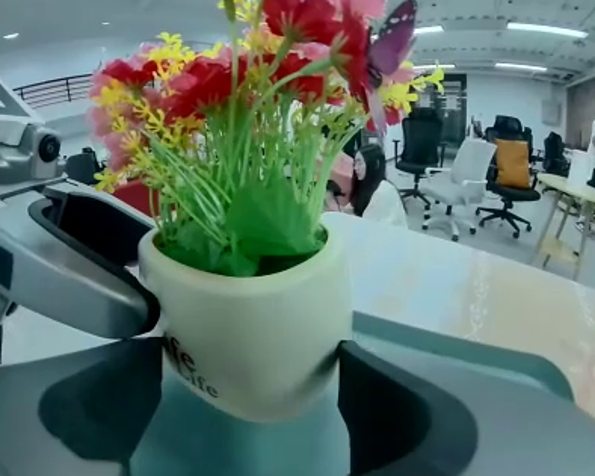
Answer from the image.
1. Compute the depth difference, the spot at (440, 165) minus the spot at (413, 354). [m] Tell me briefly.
2.51 meters more distance.
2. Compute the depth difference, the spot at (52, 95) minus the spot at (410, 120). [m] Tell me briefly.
1.20 meters more distance.
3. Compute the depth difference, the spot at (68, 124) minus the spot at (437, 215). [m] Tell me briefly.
2.60 meters more distance.
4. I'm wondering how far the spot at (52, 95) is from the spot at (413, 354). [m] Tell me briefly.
Approximately 9.81 meters.
